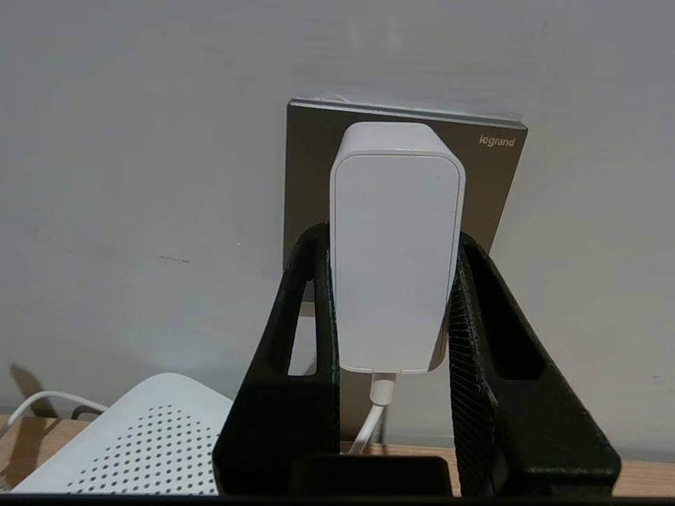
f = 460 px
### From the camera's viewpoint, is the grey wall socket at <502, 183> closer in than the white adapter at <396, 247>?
No

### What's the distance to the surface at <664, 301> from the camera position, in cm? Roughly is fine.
Around 22 cm

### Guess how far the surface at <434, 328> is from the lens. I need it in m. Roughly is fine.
Around 0.11 m

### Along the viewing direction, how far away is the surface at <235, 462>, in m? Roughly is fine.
Around 0.07 m

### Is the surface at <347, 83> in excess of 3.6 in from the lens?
Yes

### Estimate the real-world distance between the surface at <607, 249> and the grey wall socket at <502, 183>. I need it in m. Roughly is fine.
Around 0.07 m

